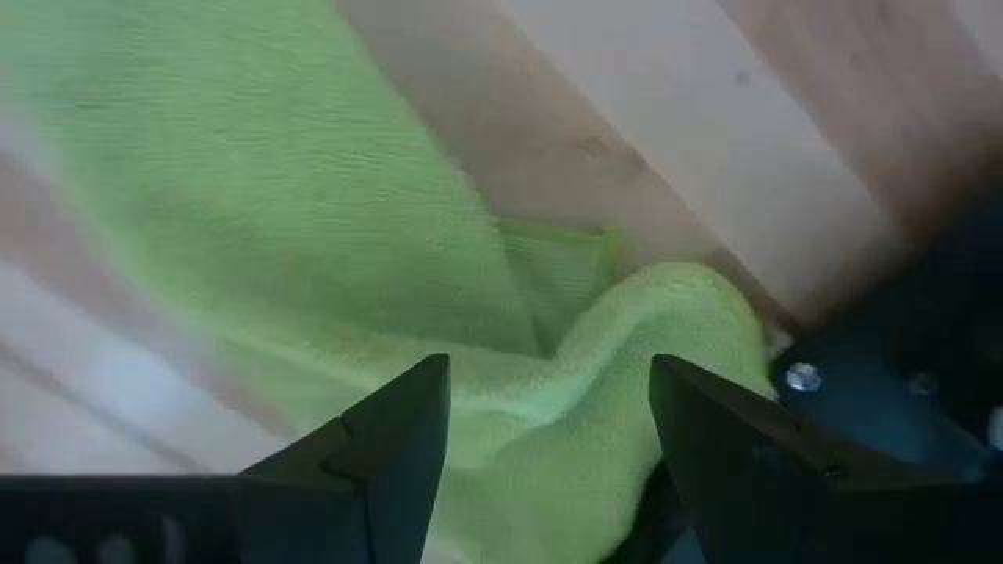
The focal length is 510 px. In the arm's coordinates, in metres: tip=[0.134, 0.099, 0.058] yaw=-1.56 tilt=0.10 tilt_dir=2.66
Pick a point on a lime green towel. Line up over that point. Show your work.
Lime green towel: at (270, 195)
Spot straight below the gripper: (545, 253)
Offset right in the image ≈ -0.090 m
Offset up in the image ≈ 0.020 m
Image right, in the arm's axes = (cos(yaw), sin(yaw)) = (cos(-1.56), sin(-1.56)) = (0.011, -1.000)
Image up, in the arm's axes = (-sin(yaw), cos(yaw)) = (1.000, 0.011)
Move = offset right × image right + offset up × image up = -0.090 × (0.011, -1.000) + 0.020 × (1.000, 0.011) = (0.019, 0.090) m
Goal = tip + move = (0.134, 0.099) + (0.019, 0.090) = (0.153, 0.189) m
Length of the move = √(0.019² + 0.090²) = 0.092 m
Lined up before moving (within 0.02 m)? 0.092 ≥ 0.02, so no
